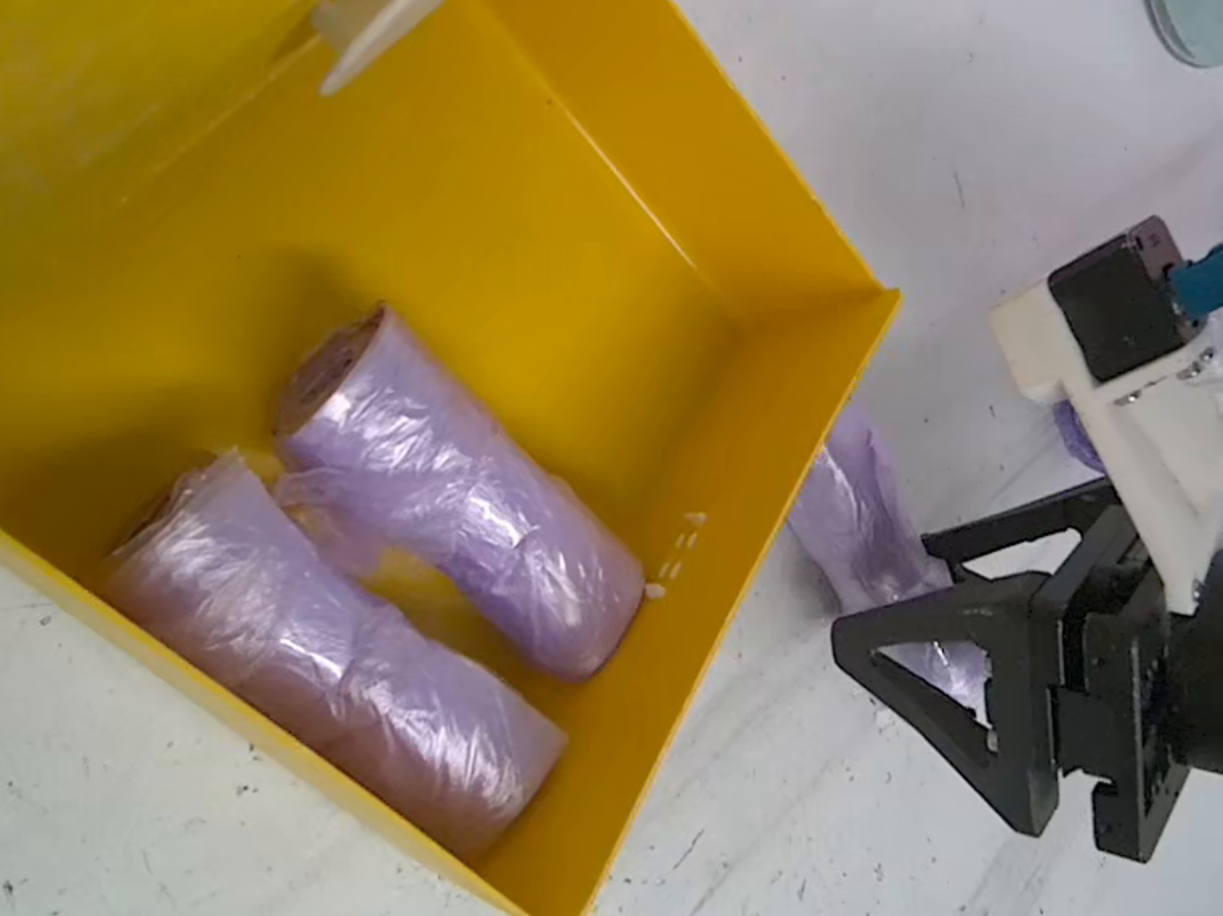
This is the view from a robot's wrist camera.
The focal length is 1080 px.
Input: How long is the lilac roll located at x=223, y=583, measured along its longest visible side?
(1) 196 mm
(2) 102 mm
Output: 2
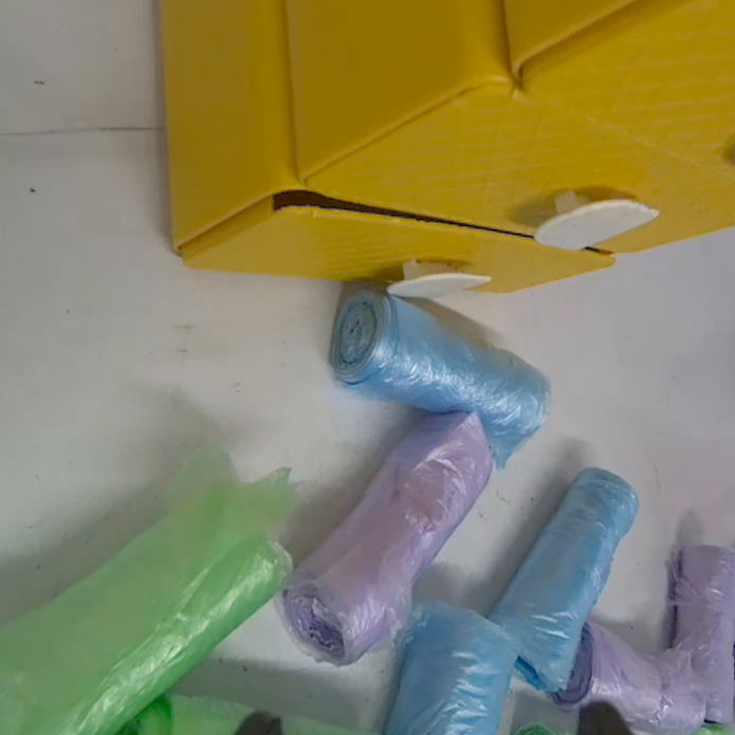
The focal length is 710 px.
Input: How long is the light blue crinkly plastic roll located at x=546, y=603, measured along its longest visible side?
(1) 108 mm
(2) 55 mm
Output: 1
